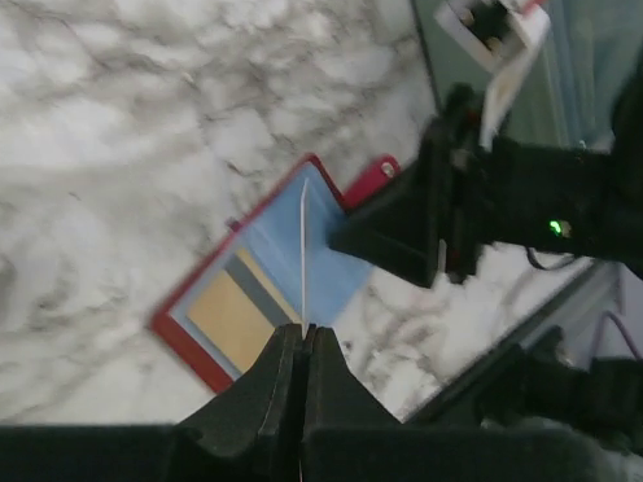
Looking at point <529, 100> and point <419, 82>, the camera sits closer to point <529, 100>.
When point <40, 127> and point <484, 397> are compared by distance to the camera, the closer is point <40, 127>.
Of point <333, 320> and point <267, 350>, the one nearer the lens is point <267, 350>.
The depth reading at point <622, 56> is 35.7 cm.
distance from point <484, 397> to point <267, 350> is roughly 45.6 cm
